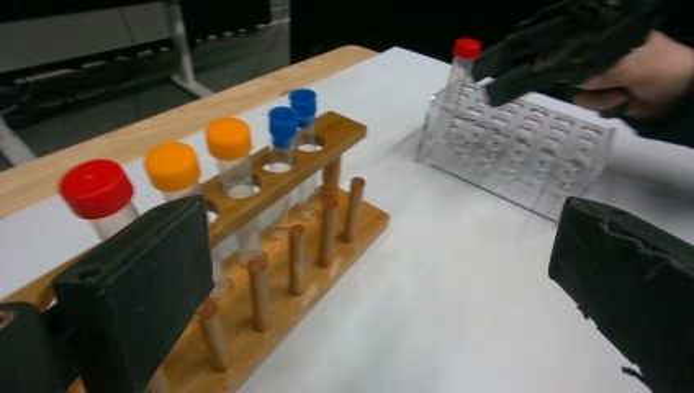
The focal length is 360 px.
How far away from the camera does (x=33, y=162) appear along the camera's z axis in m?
0.353

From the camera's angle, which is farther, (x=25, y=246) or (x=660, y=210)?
(x=660, y=210)

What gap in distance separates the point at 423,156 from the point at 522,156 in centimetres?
9.7

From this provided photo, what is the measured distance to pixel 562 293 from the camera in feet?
0.878

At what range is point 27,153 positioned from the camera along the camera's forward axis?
4.004 ft

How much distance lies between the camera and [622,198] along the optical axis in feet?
1.193

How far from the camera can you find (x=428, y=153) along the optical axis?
0.370 m

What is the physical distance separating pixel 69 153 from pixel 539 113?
0.481 meters

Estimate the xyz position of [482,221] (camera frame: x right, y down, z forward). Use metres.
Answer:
(0.123, 0.023, 0.320)

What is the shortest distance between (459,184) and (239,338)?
0.252m

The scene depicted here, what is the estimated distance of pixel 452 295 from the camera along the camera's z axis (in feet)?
0.845

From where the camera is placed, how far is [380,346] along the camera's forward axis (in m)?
0.224

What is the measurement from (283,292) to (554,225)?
253mm

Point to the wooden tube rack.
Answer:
(282,225)

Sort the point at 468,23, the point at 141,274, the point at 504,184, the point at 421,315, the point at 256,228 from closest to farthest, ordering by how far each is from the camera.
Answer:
the point at 141,274, the point at 256,228, the point at 421,315, the point at 504,184, the point at 468,23

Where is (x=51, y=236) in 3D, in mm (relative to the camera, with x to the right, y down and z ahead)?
(-222, 30, 265)

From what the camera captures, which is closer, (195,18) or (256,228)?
(256,228)

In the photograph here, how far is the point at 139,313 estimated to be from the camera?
6.2cm
